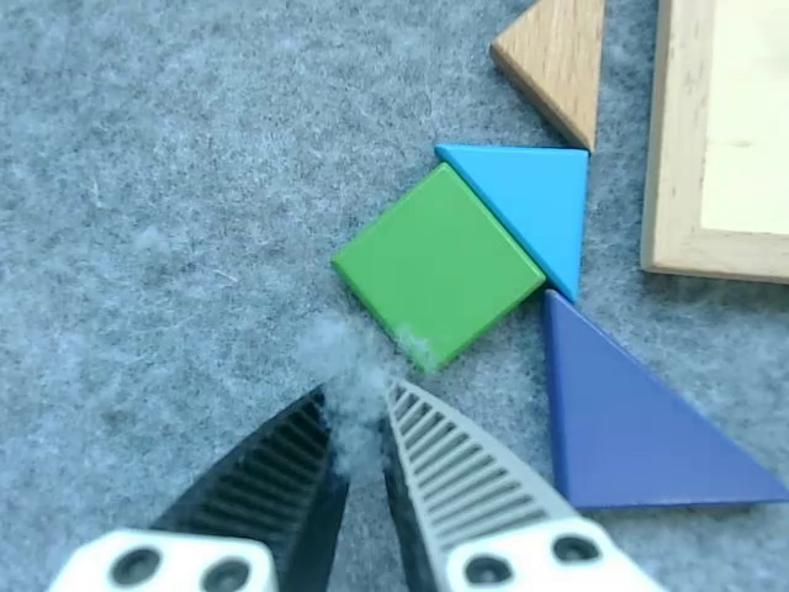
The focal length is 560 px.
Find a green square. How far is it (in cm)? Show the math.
Position in the image: (437, 268)
Opposite edges: (387, 211), (487, 328)
Size in the image = √((487 − 387)² + (328 − 211)²) = 154 px
True size ≈ 3.4 cm
Distance from the camera = focal length × true size / size in the image = 560 × 3.4 / 154 = 12.4 cm
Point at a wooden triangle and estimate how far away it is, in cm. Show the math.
Position in the image: (549, 49)
Opposite edges: (501, 68), (600, 75)
Size in the image = √((600 − 501)² + (75 − 68)²) = 99 px
True size ≈ 2.1 cm
Distance from the camera = focal length × true size / size in the image = 560 × 2.1 / 99 = 11.9 cm
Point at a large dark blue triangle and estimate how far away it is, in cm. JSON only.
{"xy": [631, 444], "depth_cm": 11.5}
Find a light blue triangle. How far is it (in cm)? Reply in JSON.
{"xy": [533, 188], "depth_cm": 12.1}
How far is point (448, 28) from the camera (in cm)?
13.4
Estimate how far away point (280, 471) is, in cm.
9.8
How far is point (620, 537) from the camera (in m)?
0.12
